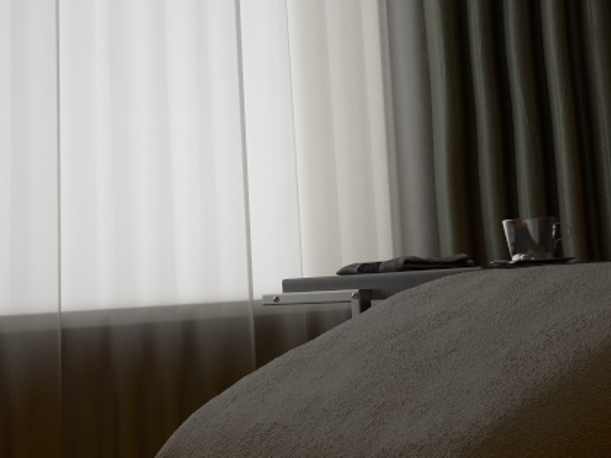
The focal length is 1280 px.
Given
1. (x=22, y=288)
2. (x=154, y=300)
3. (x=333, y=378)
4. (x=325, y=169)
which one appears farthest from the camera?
(x=325, y=169)

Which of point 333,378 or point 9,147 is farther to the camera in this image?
point 9,147

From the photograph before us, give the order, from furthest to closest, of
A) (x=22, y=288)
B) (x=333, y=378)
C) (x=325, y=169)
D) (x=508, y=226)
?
1. (x=325, y=169)
2. (x=22, y=288)
3. (x=508, y=226)
4. (x=333, y=378)

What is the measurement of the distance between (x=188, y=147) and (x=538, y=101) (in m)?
0.89

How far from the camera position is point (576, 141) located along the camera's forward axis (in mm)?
3122

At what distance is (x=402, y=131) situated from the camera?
3.27m

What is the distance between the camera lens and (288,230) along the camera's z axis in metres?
3.10

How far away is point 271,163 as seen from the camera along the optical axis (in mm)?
3124

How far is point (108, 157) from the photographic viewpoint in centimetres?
291

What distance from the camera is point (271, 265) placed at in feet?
10.2

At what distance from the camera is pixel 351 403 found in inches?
52.8

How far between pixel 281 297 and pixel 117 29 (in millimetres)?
878

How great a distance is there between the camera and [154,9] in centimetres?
296

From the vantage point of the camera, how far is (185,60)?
3025 mm

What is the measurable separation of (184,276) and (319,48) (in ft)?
2.16

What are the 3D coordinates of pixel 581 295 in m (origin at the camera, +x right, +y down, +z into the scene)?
(0.29, 0.07, 1.37)

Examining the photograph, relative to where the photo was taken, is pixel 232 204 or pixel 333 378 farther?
pixel 232 204

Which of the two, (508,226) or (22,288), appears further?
(22,288)

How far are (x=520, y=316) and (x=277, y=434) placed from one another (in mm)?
284

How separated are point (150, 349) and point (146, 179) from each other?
15.0 inches

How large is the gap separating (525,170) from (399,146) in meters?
0.33

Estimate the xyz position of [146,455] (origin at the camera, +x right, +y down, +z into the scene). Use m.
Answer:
(-0.35, 0.49, 2.92)

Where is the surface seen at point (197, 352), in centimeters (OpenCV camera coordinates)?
(-25, 28, 300)
